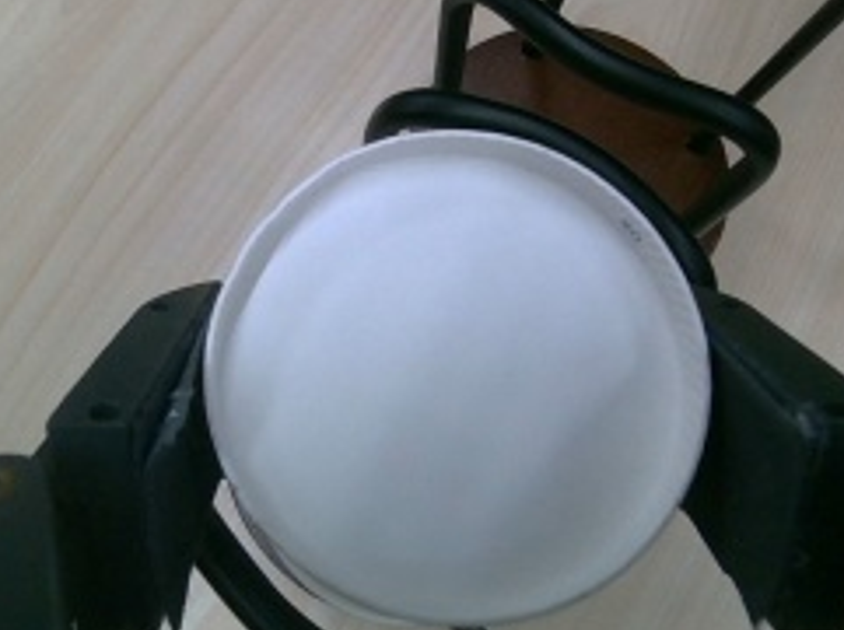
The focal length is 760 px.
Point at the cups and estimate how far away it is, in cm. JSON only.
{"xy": [453, 393], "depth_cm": 8.0}
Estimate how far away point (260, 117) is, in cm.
26.6
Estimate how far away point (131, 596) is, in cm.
7.2
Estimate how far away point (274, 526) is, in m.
0.08
